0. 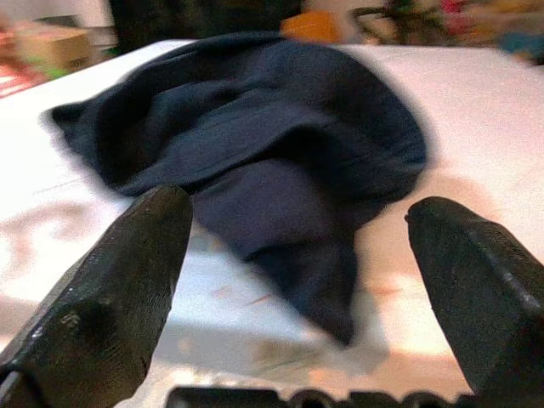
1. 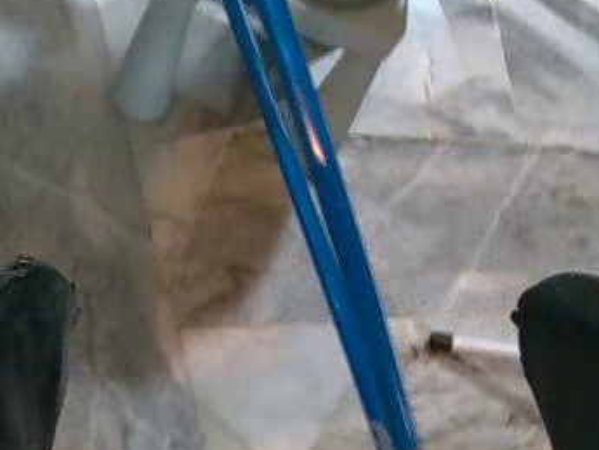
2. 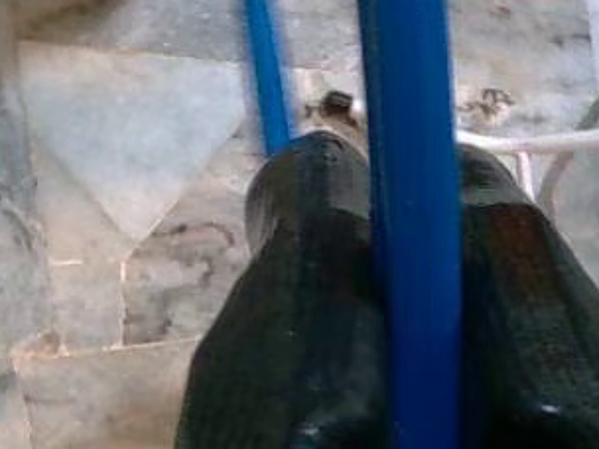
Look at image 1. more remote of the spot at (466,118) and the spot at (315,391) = the spot at (466,118)
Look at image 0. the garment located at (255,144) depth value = 16.5 centimeters
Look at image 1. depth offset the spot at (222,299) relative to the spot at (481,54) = -37.4 centimeters
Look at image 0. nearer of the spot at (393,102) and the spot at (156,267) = the spot at (156,267)
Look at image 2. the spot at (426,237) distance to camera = 6.2 centimeters
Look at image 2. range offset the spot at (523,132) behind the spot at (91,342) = 35.8 centimeters
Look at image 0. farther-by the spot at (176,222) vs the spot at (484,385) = 2.1 centimeters
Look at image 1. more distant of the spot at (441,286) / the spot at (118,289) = the spot at (441,286)
